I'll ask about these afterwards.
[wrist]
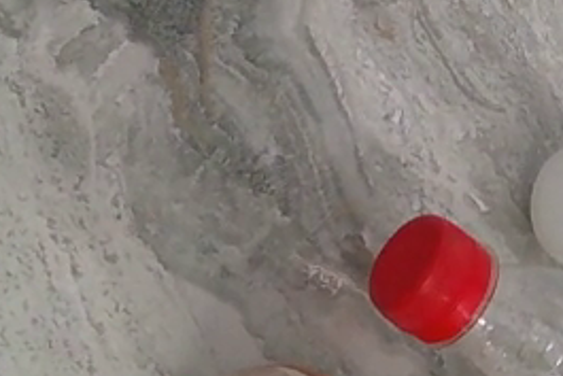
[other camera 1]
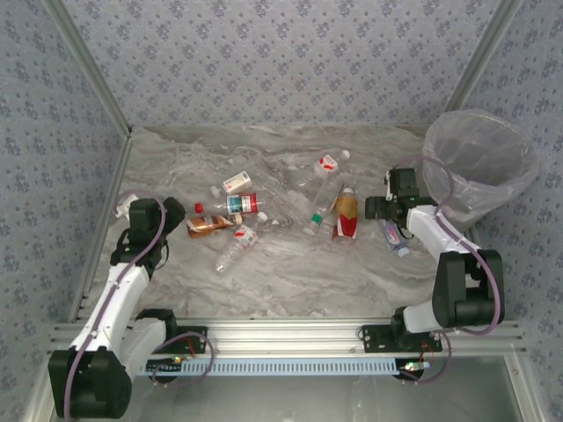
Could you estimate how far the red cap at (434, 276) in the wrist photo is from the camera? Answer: Around 8.5 inches
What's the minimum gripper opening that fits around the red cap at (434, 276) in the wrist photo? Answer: Around 1.2 inches
